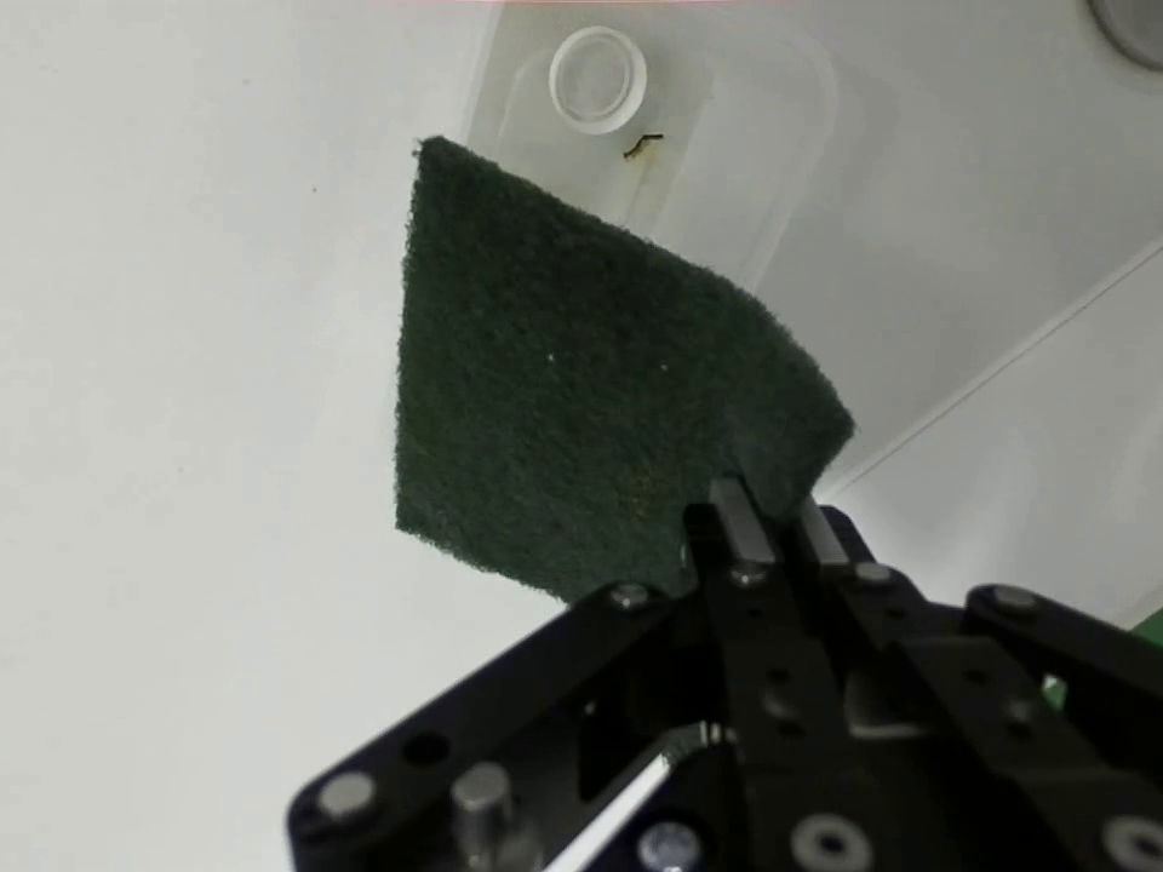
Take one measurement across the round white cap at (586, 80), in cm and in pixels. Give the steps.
Actual size ≈ 3.4 cm
Edges: (549, 80), (647, 80)
Size in pixels = 647 - 549 = 98 px
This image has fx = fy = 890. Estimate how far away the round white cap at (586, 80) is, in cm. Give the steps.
Depth = focal length · actual size / size in pixels = 890 · 3.4 / 98 = 30.9 cm
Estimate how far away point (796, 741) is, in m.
0.090
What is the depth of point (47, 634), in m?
0.351
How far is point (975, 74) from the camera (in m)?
0.371
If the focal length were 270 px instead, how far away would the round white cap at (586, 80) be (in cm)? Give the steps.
Depth = focal length · actual size / size in pixels = 270 · 3.4 / 98 = 9.4 cm
